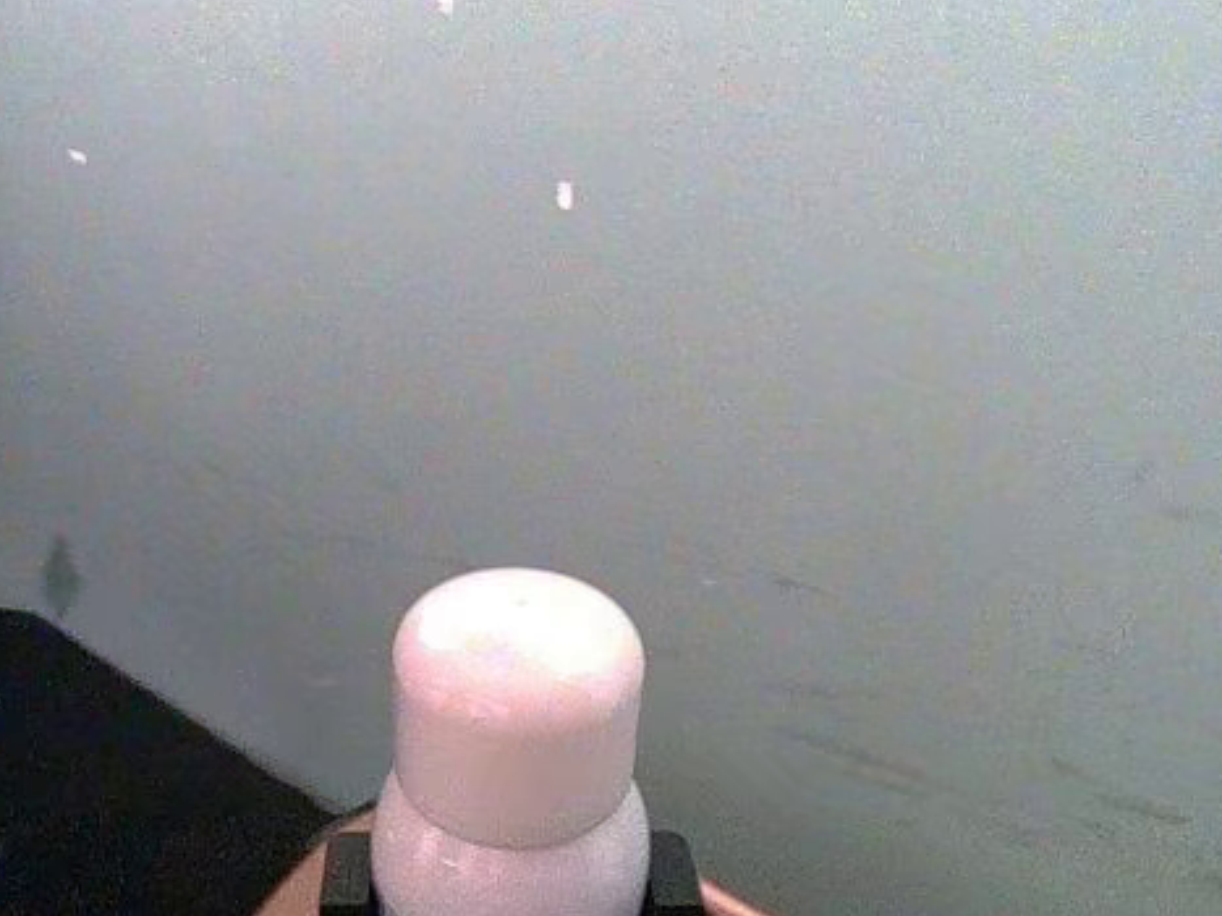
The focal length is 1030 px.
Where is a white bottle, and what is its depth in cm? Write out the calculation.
Location: (508, 830)
Endpoints: (374, 831), (644, 823)
Size in pixels = √((644 - 374)² + (831 - 823)²) = 270 px
Real size ≈ 3.7 cm
Distance = focal length · real size / size in pixels = 1030 · 3.7 / 270 = 14.1 cm
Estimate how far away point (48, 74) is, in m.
0.716
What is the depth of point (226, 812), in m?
0.615
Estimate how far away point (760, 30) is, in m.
0.368
